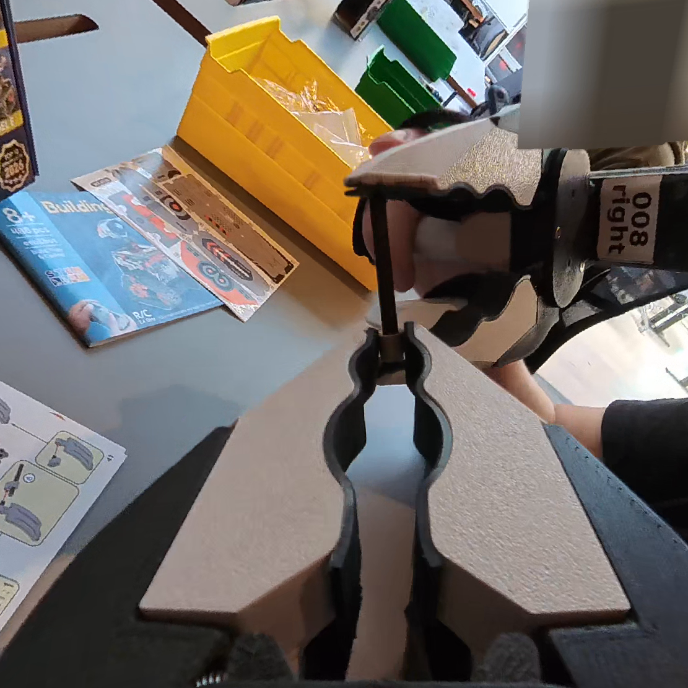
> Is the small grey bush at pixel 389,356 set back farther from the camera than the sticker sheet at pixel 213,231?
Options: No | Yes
No
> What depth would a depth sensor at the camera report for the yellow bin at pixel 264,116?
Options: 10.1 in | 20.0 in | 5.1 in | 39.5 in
20.0 in
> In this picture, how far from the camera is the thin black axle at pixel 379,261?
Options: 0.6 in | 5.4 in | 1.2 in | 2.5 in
5.4 in
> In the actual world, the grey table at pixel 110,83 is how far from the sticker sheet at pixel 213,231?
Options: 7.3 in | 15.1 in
7.3 in
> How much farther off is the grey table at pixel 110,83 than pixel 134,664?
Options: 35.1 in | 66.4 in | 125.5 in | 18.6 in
18.6 in
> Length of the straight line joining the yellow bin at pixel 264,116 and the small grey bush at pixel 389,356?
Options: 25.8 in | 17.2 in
17.2 in
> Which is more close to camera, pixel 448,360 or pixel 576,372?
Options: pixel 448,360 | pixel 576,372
pixel 448,360
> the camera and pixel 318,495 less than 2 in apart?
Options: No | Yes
No
